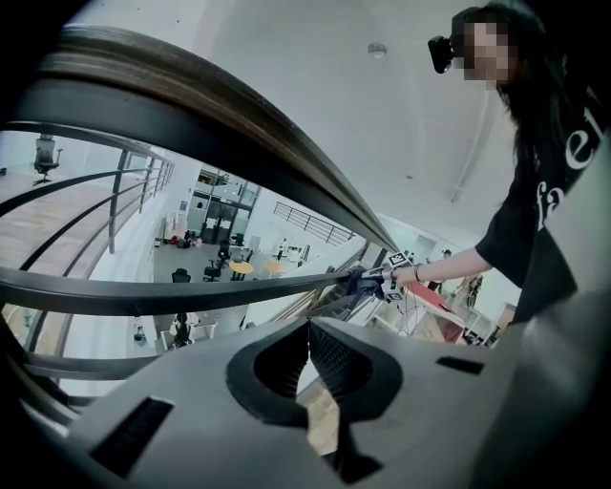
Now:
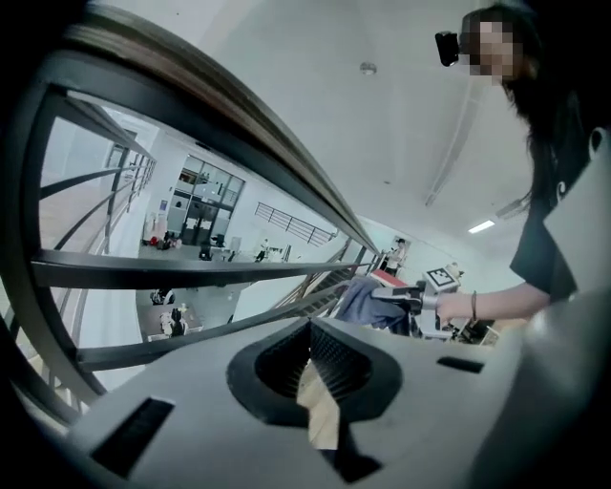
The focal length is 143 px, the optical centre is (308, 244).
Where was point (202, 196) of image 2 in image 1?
[221, 196]
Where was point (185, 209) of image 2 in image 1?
[205, 209]
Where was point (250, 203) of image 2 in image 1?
[269, 203]
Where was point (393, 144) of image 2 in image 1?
[415, 135]
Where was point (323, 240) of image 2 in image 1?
[342, 239]
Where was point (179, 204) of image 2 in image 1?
[200, 205]
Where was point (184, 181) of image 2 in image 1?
[205, 183]
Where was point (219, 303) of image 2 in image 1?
hidden
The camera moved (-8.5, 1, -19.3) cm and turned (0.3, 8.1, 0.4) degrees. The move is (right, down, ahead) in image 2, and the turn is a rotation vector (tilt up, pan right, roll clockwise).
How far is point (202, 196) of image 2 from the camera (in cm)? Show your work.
Match in image 1: (221, 196)
Lens distortion: too large to triangulate
Depth by eye ≈ 653.8 cm
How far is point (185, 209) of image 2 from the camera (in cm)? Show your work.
Match in image 1: (205, 209)
Lens distortion: too large to triangulate
Depth by eye ≈ 602.0 cm
